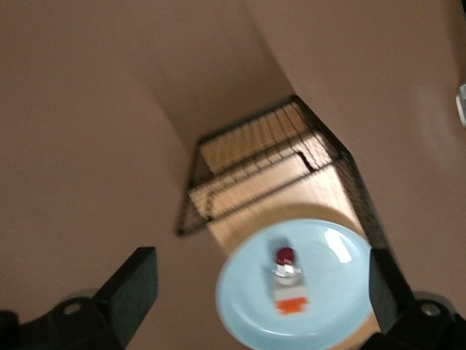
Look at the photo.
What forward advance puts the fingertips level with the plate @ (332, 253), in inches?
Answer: 9.8 in.
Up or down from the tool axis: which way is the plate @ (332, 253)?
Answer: Down.
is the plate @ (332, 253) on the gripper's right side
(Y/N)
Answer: Y.
